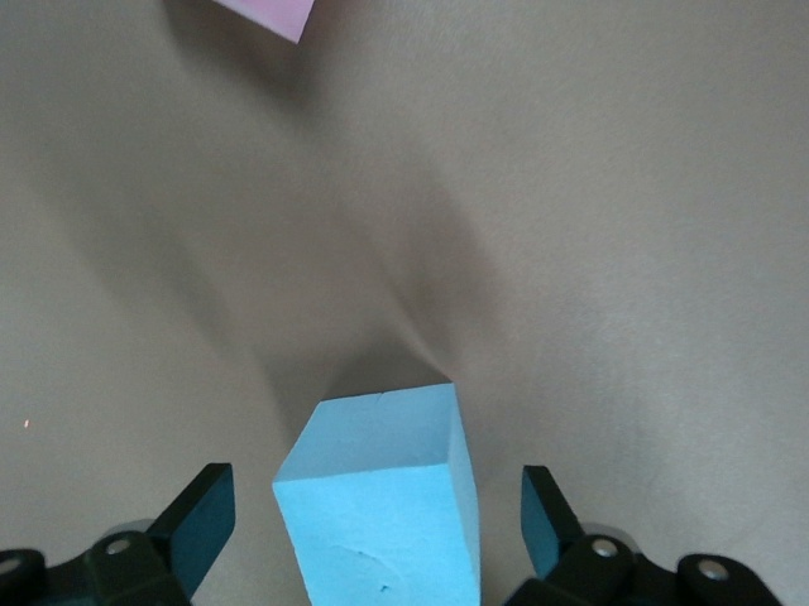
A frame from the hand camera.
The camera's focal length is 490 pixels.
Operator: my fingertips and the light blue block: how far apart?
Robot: about 1 centimeter
